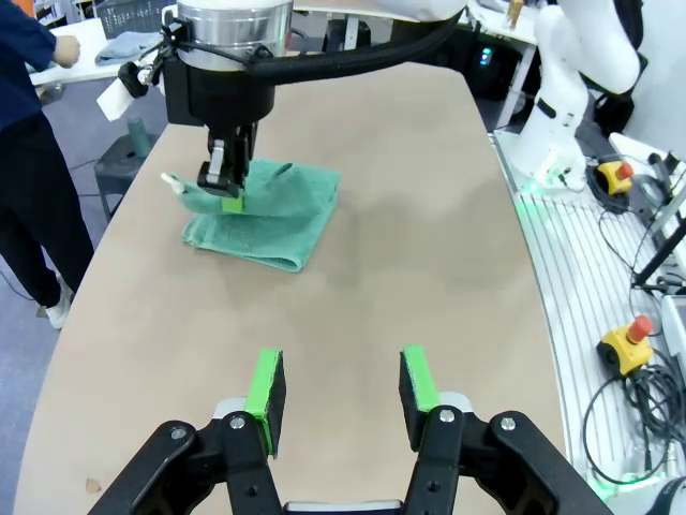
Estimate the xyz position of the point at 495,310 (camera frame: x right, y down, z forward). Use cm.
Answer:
(19.1, 5.6, 45.3)

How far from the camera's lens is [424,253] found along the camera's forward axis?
497mm

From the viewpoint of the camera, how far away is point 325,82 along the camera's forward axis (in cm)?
75.4

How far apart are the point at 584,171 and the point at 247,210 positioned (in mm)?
877

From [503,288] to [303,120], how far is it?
0.438m

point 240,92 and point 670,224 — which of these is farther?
point 670,224

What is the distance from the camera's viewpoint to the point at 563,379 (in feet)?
1.800

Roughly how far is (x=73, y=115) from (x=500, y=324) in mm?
2976

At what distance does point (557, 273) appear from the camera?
0.680 meters

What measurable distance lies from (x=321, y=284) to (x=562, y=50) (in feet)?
2.228

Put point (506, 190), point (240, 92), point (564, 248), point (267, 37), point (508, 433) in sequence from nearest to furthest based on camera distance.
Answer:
point (508, 433) < point (267, 37) < point (240, 92) < point (506, 190) < point (564, 248)

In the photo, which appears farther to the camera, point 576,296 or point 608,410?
point 576,296

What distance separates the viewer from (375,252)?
492 mm

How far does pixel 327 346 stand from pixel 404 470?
6.05 inches

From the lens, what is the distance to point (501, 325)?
0.440m

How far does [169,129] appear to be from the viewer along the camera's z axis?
62.7 cm

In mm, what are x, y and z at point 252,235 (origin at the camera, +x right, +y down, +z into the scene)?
(-114, -38, 490)

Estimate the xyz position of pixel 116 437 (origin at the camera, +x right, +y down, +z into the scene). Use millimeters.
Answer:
(-229, 175, 323)

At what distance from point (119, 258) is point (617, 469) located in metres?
0.802

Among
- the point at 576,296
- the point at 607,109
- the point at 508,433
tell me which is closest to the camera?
the point at 508,433

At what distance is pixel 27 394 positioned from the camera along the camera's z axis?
1.101 metres

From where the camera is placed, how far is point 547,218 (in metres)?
0.769

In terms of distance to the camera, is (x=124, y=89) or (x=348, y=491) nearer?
(x=124, y=89)
